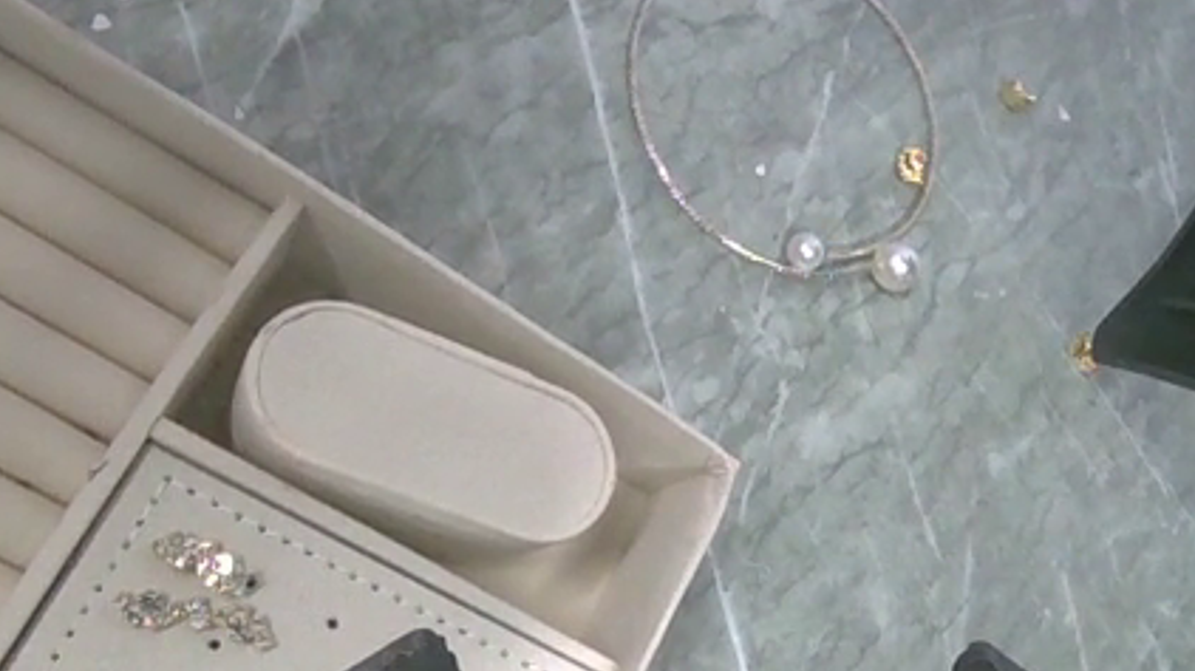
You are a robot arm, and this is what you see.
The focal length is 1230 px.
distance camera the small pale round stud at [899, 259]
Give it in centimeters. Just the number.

38.5

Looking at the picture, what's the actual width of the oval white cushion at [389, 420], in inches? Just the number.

1.5

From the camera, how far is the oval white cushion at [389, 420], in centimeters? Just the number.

22.5

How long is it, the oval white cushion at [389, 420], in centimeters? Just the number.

7.1

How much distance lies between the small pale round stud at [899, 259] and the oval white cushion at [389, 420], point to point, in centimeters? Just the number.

20.6

